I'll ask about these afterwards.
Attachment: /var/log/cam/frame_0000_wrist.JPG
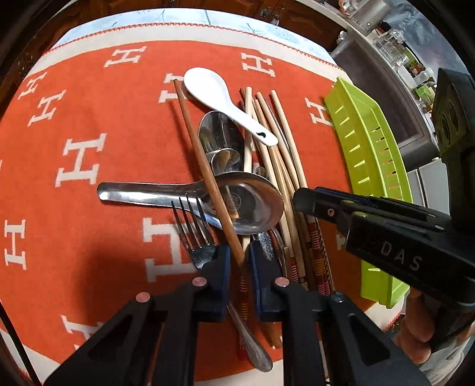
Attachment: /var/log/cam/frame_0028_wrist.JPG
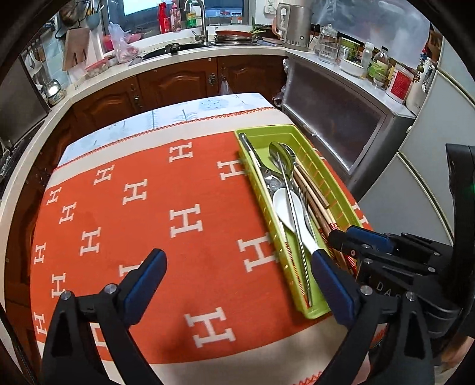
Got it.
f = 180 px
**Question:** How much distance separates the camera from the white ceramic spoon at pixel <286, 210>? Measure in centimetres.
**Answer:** It's about 24.3 cm away.

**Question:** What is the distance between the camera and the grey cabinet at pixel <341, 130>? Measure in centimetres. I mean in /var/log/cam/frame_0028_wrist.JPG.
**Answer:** Somewhere near 60.6 cm.

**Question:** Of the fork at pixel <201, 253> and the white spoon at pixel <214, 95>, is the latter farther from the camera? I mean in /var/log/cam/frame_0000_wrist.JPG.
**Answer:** Yes.

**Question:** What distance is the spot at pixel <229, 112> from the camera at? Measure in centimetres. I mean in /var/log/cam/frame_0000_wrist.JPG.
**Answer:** Roughly 13.6 cm.

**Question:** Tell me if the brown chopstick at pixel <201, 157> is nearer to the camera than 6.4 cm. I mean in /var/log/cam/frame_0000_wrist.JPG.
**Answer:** No.

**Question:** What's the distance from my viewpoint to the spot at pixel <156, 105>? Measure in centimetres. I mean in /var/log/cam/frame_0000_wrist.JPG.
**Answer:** The camera is 13.9 cm from the spot at pixel <156, 105>.

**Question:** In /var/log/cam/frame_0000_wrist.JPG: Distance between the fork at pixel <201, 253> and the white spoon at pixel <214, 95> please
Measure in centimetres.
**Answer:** ~13.9 cm

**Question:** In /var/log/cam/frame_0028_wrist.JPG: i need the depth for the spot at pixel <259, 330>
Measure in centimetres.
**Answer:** Looks like 17.4 cm.

